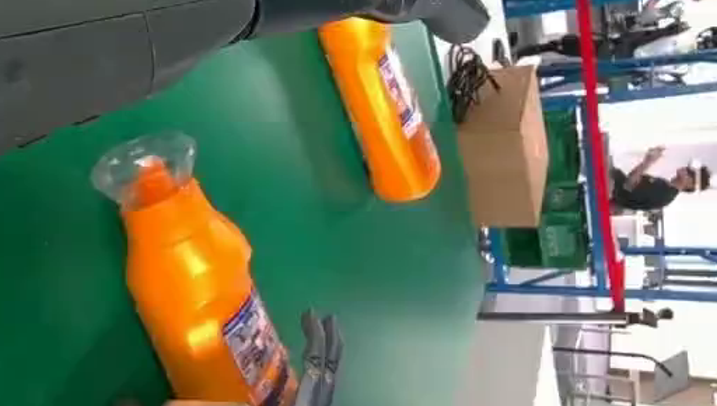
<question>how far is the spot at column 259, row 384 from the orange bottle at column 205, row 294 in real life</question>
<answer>About 71 mm</answer>
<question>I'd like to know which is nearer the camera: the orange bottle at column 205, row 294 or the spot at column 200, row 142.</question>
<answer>The orange bottle at column 205, row 294</answer>
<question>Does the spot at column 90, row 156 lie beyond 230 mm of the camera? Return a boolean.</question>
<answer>True</answer>
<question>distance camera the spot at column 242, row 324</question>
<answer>About 364 mm</answer>
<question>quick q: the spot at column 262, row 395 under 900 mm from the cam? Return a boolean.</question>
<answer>True</answer>
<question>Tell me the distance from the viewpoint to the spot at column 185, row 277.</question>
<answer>About 340 mm</answer>
